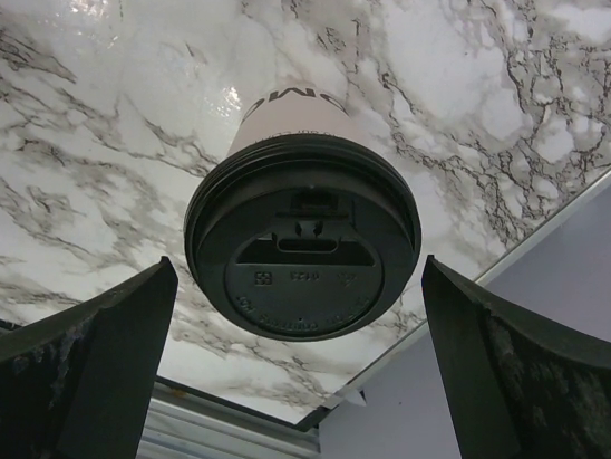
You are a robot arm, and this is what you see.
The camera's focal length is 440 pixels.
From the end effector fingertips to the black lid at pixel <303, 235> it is 1.2 cm.
